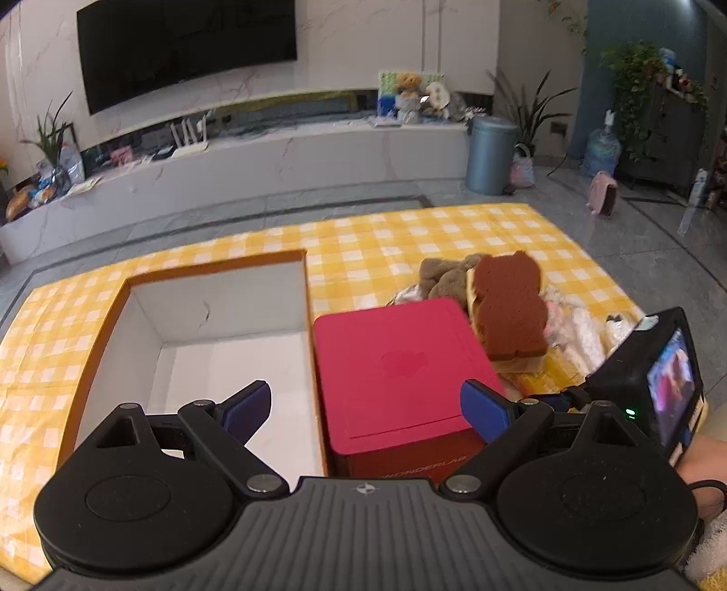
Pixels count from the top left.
Now find how far the open orange box near (217, 328) is from the blue bin near (491, 155). Give it in m. Roughly is fine.
1.58 m
Please tell me the depth of the blue bin near (491, 155) as seen from the camera. Give it in m. Roughly is fine.
1.49 m
So which is further, the closed red box near (400, 368) or the open orange box near (217, 328)?
the open orange box
I'd like the distance from the camera to the surface at (445, 443). Give it in m. Roughly is fine.
0.19 m
